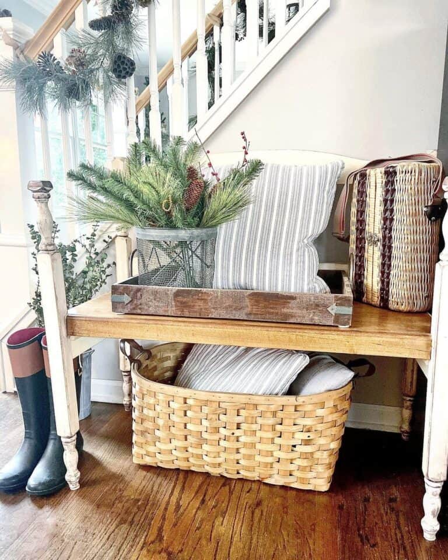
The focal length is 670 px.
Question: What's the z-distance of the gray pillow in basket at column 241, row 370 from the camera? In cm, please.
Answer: around 173.5 cm

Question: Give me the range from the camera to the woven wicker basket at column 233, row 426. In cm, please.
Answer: around 166.0 cm

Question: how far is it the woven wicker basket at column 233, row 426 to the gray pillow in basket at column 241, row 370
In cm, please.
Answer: around 15.1 cm

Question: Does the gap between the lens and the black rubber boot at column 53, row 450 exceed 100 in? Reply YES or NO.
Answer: NO

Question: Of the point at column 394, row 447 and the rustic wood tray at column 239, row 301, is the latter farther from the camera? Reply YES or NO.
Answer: NO

